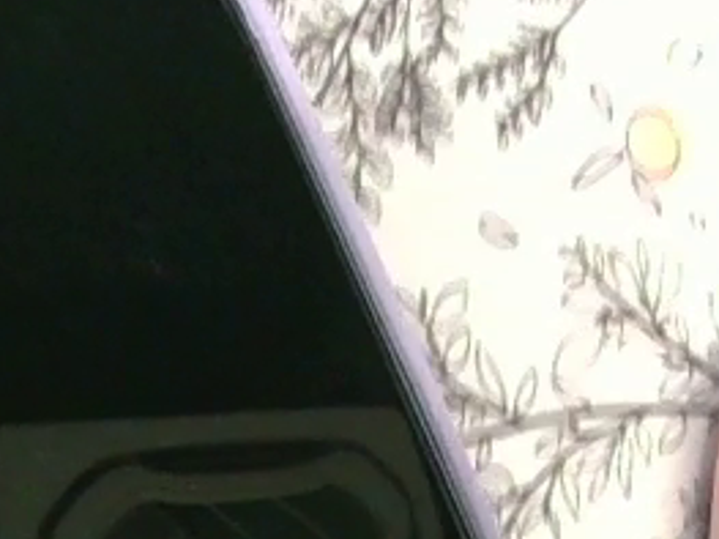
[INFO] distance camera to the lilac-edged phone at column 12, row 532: 9.7 centimetres.
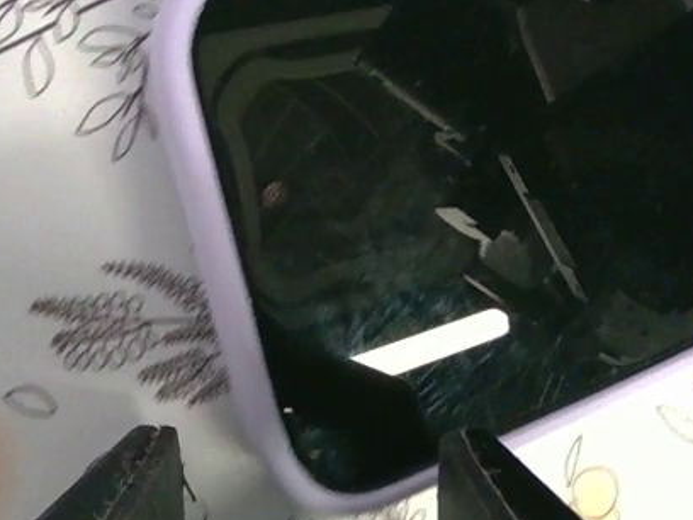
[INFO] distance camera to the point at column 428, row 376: 10.4 centimetres.
